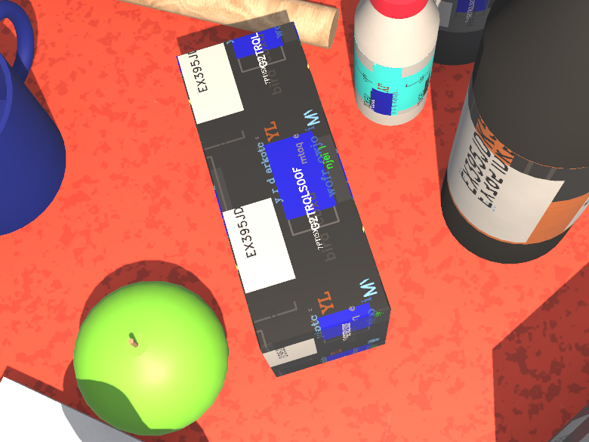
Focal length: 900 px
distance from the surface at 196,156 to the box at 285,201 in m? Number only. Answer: 0.127
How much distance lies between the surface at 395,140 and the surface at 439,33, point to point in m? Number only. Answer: 0.067
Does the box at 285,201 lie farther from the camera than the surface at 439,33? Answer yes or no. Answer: No
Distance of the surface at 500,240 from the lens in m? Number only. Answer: 0.474
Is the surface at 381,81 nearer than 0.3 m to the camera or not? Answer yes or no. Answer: No
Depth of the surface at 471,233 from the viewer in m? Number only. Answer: 0.488
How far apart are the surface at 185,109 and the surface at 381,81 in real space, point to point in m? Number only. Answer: 0.131
